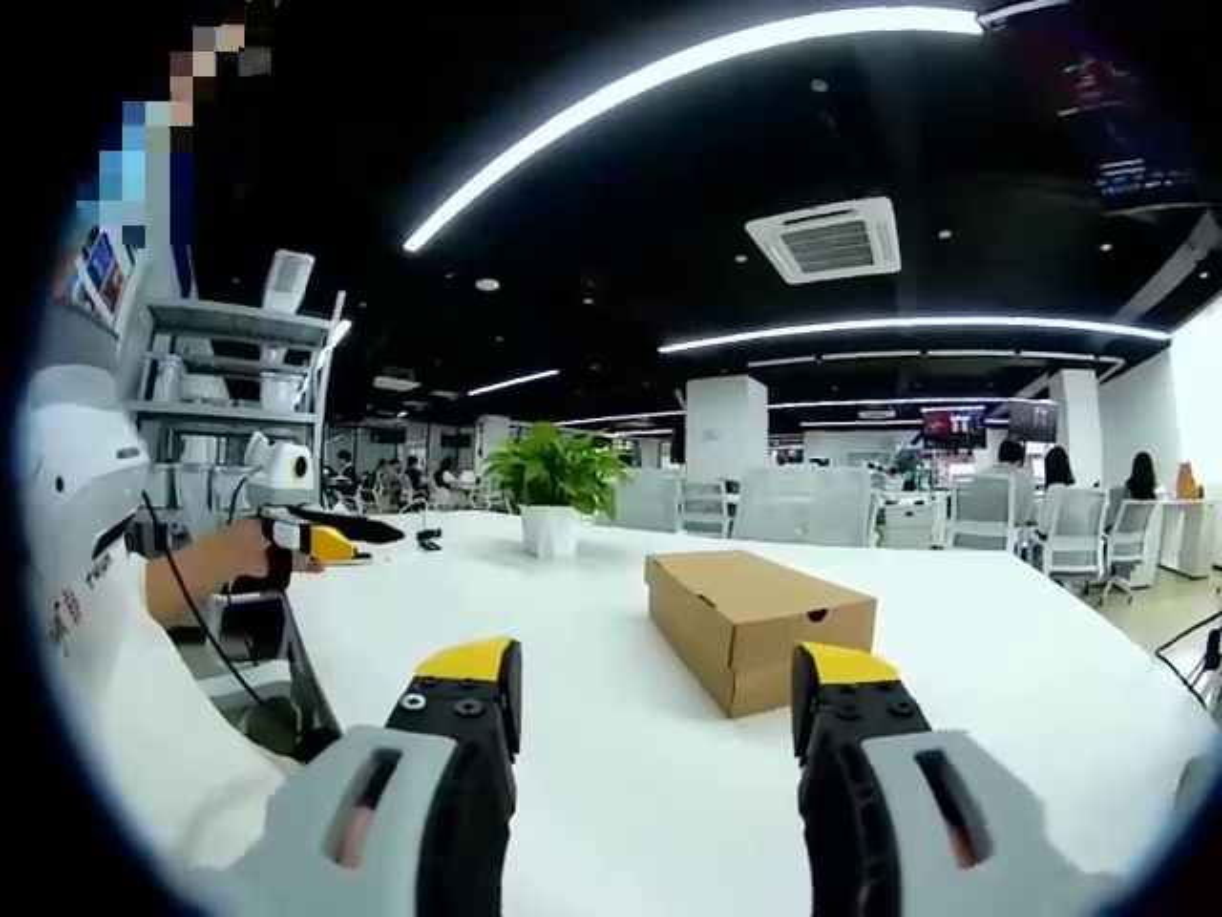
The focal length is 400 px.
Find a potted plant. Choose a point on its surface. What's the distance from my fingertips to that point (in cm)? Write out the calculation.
Where the fingertips would meet: pixel (671, 630), depth ~ 12.8 cm
Potted plant: pixel (558, 476), depth ~ 92.7 cm
Forward = object depth - fingertip depth = 92.7 - 12.8 = 79.9 cm
Right of the fingertips ~ -19.8 cm
Down from the fingertips ~ -3.0 cm
Distance = sqrt(forward**2 + right**2 + down**2) = sqrt(79.9**2 + (-19.8)**2 + (-3.0)**2) = 82.4 cm
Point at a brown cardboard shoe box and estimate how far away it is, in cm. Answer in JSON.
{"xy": [732, 610], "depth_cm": 31.5}
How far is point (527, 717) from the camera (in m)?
0.289
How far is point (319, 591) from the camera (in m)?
0.508
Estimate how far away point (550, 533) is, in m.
0.951
